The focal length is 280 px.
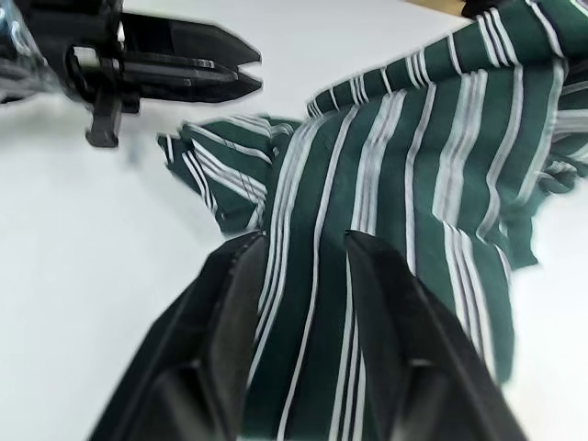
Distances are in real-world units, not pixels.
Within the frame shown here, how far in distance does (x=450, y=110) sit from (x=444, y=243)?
0.236ft

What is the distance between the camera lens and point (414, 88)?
0.154 m

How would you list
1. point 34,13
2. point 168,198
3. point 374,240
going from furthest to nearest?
1. point 168,198
2. point 34,13
3. point 374,240

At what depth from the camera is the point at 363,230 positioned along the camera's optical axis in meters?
0.130

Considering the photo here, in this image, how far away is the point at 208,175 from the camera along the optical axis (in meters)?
0.184

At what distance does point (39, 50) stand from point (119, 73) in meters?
0.036

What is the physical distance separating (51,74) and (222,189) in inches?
4.15

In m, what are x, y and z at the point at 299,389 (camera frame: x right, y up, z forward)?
(0.002, -0.055, 0.099)

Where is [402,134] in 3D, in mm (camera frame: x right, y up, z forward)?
(58, 53, 150)

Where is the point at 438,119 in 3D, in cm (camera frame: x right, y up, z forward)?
(7.4, 5.8, 14.3)

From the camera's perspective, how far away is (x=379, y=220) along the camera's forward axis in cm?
13.0

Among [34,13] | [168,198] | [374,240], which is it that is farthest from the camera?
[168,198]

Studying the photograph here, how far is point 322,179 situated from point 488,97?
86 mm

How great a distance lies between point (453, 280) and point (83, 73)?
0.211m

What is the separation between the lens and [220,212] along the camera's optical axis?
0.586ft

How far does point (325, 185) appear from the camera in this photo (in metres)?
0.147

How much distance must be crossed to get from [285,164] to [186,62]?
0.084 metres

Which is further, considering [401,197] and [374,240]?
[401,197]

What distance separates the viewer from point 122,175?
20.3 cm

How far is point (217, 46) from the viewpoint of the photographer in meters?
0.167

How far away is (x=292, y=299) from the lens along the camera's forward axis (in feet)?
0.396

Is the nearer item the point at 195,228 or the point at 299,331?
the point at 299,331

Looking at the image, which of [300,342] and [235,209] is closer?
[300,342]
